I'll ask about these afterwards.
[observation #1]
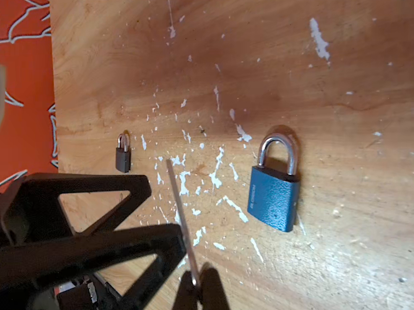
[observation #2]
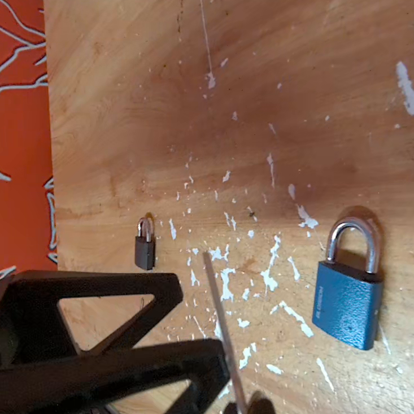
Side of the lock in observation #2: right.
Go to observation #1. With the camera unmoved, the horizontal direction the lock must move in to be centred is left.
